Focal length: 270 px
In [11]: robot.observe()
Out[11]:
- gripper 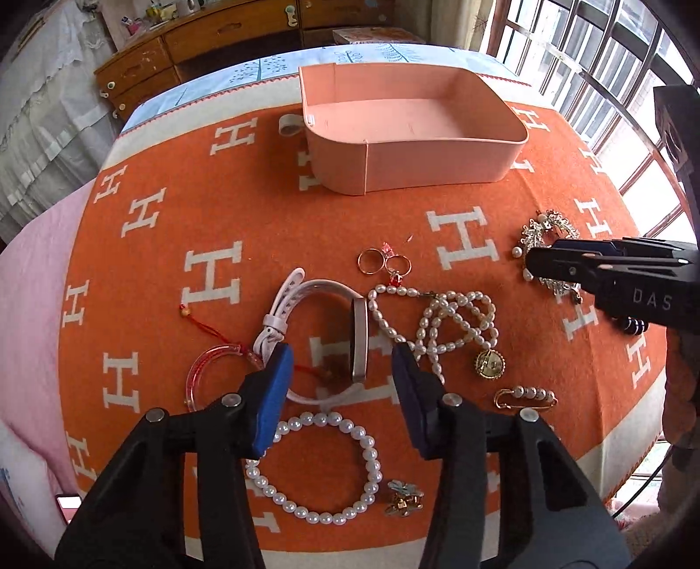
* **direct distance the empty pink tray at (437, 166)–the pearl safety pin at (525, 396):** 6.4 inches
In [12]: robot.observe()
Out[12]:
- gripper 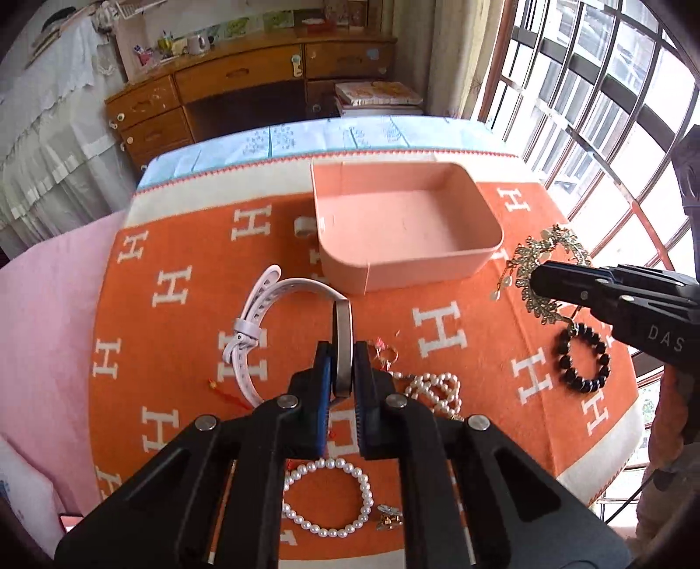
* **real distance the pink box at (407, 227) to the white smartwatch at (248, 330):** 8.2 inches
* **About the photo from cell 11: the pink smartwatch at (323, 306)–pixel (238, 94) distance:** 11.2 inches
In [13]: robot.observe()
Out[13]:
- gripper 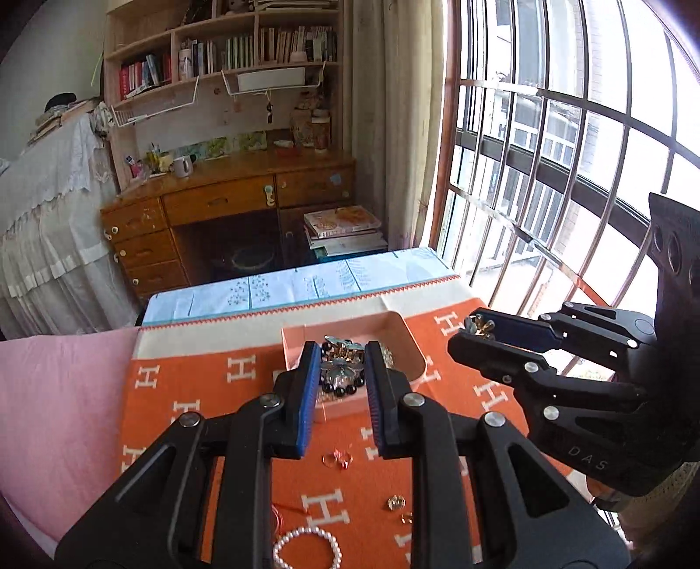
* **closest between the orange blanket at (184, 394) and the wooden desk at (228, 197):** The orange blanket
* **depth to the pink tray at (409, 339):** 14.3 inches
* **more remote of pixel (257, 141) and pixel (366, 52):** Pixel (257, 141)
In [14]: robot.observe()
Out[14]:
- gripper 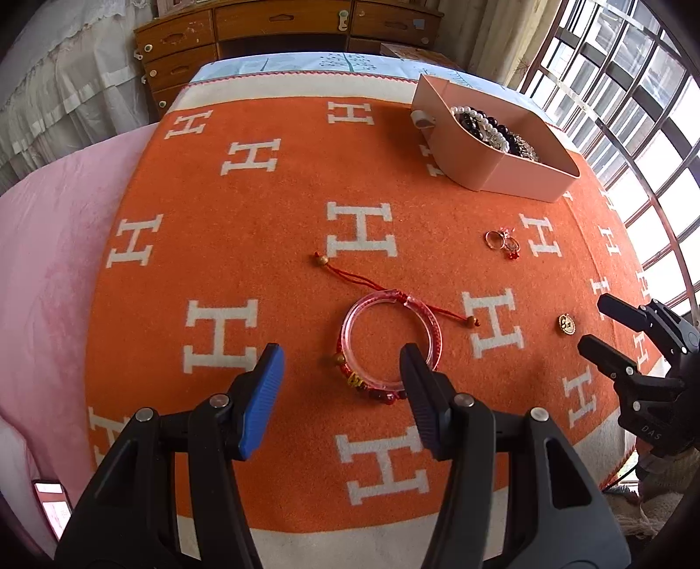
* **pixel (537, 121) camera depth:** 9.3 inches
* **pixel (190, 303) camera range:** 5.7 inches
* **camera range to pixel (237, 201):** 7.0 inches
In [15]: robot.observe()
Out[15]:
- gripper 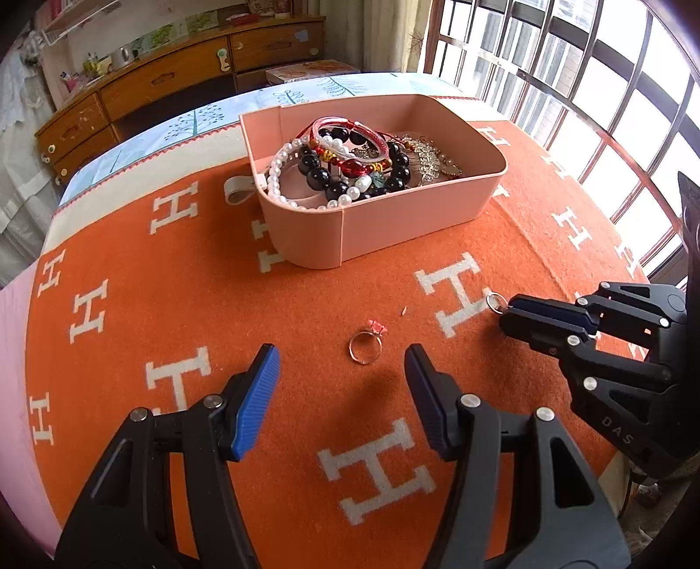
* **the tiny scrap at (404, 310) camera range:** 5.7 inches
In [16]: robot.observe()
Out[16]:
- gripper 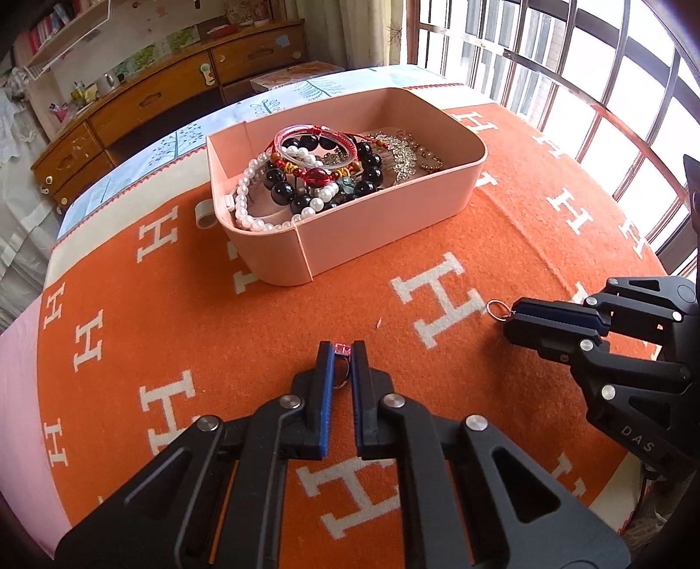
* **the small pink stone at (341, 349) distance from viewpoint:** 5.0 inches
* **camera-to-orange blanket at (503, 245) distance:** 6.3 inches
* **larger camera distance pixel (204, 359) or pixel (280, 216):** Pixel (280, 216)
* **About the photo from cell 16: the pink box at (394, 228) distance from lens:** 6.0 inches
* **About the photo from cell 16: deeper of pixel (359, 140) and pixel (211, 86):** Pixel (211, 86)
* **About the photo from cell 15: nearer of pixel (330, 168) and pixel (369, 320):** Pixel (369, 320)
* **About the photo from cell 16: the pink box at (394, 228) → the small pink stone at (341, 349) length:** 2.9 inches
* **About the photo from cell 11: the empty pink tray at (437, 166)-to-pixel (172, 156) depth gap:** 2.0 inches
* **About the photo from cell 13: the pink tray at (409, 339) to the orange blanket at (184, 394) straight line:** 13.4 inches
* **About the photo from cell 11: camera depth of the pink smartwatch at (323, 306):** 6.1 inches
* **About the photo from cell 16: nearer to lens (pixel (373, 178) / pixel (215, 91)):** Pixel (373, 178)
